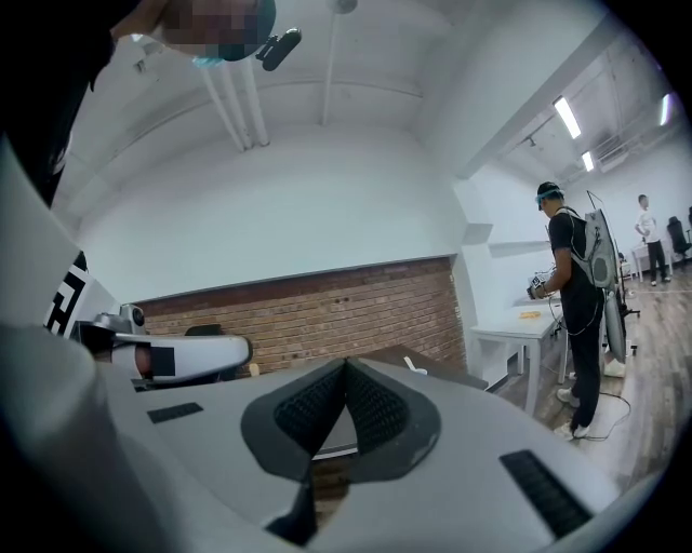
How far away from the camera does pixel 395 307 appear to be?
128.1 centimetres

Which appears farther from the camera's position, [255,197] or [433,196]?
[433,196]

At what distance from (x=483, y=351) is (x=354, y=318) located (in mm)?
1138

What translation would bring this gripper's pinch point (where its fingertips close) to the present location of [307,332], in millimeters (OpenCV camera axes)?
(-270, 349, 1049)

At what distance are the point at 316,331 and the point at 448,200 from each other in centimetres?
161.6

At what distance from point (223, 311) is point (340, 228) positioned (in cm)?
110.8

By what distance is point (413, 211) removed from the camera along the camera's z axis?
1.324 meters

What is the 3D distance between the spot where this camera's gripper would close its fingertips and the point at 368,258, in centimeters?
110.3

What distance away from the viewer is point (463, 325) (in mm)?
1331

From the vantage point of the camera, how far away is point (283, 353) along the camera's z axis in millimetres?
1100

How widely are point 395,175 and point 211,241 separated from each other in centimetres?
168.5

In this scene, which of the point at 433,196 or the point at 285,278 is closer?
the point at 285,278

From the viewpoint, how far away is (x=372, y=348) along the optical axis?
3.921ft

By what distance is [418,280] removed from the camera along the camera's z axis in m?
1.355

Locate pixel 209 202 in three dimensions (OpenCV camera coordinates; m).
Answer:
(-1.155, -0.638, 1.085)

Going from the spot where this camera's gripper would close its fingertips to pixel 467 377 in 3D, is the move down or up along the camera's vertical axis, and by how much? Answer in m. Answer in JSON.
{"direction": "down", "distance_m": 0.377}

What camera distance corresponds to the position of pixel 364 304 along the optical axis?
1253mm

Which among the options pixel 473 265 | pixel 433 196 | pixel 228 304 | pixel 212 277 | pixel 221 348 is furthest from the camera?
pixel 433 196

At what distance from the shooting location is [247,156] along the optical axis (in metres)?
1.207

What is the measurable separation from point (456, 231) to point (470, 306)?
0.676 m

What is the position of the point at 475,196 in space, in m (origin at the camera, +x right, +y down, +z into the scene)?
(1.238, -0.778, 1.229)

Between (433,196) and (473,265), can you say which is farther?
(433,196)

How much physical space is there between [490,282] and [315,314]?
1612mm

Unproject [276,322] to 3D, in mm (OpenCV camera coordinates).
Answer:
(-509, 332, 1136)

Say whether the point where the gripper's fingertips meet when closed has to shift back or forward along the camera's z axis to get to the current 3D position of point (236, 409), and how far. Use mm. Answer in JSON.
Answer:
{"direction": "back", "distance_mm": 62}

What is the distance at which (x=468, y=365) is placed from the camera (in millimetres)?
1256

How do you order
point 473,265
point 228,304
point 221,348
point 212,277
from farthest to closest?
point 473,265, point 228,304, point 212,277, point 221,348
